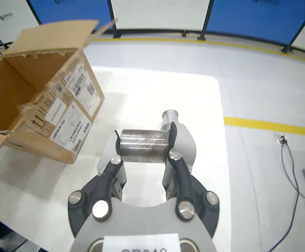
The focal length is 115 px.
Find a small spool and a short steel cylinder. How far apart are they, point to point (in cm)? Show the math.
Small spool: pixel (170, 115), depth: about 29.3 cm
Short steel cylinder: pixel (143, 149), depth: about 11.1 cm
Offset in the image plane: about 7.7 cm
Depth offset = 29.3 - 11.1 = 18.2 cm
Straight-line distance = sqrt(offset in the image plane^2 + depth offset^2) = sqrt(7.7^2 + 18.2^2) = 19.8 cm
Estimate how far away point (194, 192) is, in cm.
7.2
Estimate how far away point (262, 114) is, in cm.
107.9
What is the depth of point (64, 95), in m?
0.230
